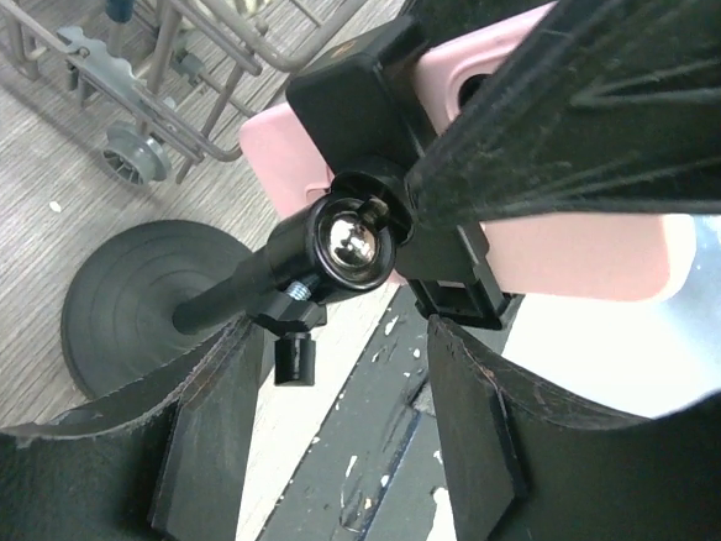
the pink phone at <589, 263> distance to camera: 11 centimeters
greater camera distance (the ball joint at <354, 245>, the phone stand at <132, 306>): the phone stand
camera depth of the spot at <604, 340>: 46 centimeters
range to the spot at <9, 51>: 24 centimeters
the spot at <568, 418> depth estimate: 7 centimeters
